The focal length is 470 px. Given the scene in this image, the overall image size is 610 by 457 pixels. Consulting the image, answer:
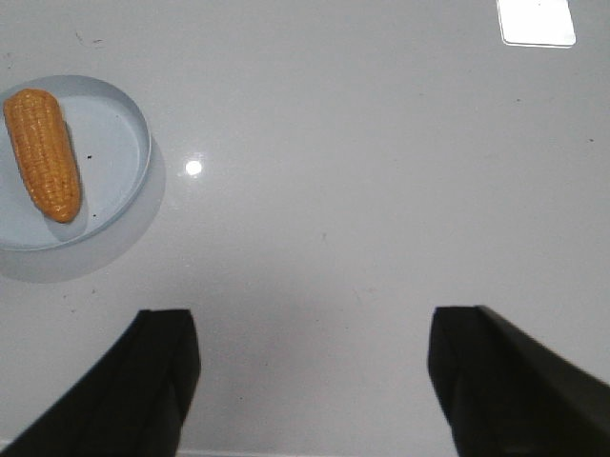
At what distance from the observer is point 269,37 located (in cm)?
50.9

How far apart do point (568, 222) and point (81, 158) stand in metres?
0.447

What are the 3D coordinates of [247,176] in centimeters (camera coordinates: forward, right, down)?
(43.6, -5.1, -3.8)

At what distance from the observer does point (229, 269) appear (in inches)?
15.70

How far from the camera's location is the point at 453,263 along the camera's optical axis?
15.85 inches

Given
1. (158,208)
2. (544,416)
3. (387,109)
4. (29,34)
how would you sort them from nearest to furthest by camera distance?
(544,416), (158,208), (387,109), (29,34)

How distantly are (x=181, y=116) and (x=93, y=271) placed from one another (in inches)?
6.69

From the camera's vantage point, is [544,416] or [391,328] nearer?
[544,416]

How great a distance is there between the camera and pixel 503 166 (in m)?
0.443

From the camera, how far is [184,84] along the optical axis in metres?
0.481

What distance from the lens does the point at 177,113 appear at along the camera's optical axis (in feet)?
1.529

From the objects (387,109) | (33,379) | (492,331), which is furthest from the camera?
(387,109)

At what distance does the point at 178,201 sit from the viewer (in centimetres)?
42.5

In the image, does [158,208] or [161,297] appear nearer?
[161,297]

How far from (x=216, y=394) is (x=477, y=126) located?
34.2 centimetres

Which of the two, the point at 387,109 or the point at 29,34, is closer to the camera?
the point at 387,109

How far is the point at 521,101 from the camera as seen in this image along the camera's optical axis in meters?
0.475

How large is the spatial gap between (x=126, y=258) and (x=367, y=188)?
0.726 feet

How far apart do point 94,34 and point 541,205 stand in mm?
483

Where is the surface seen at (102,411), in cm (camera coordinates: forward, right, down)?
(7.9, -3.3, 3.2)

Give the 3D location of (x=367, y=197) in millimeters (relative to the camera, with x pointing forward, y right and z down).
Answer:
(428, 60, -18)

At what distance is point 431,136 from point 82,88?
347 mm

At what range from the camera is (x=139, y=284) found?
39.3 centimetres
